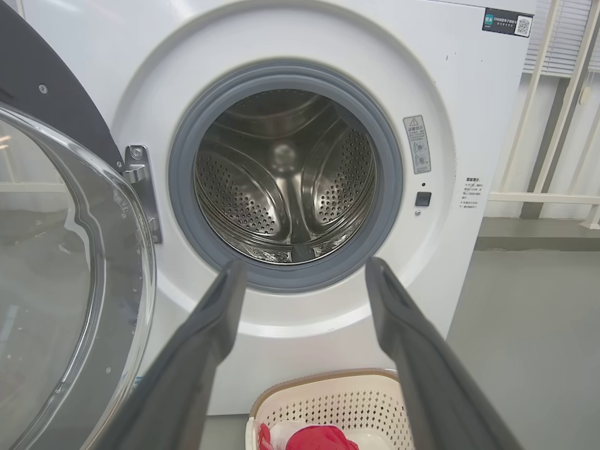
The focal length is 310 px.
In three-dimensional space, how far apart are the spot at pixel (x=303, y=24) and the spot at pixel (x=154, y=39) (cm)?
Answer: 17.4 centimeters
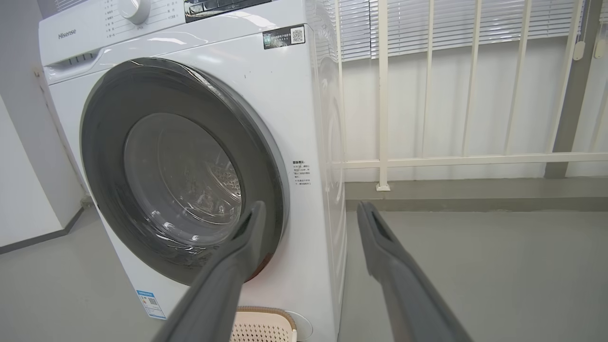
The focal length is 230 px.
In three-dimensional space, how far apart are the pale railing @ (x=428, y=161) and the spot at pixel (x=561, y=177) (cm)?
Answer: 76.0 centimeters
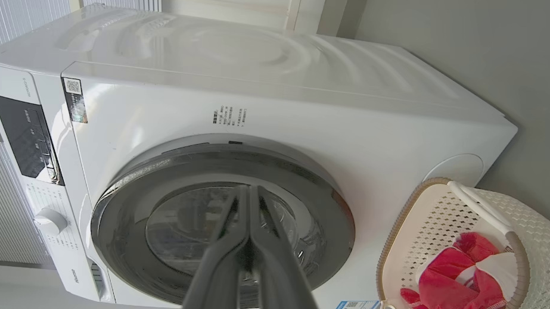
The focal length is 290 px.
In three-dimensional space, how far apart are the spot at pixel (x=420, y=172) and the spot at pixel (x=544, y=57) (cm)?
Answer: 25.8 centimeters
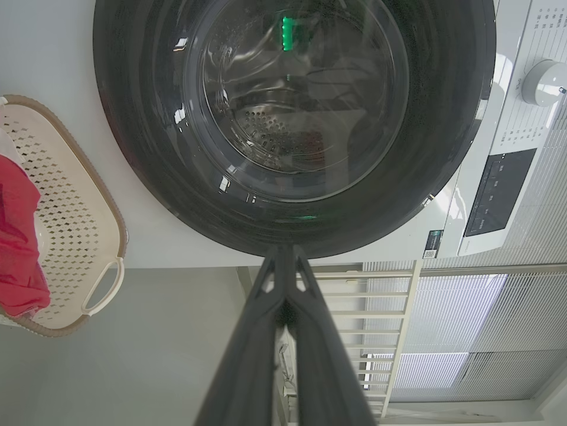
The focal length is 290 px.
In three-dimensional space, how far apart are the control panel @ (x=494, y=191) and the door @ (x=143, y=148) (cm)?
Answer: 52.2 centimeters
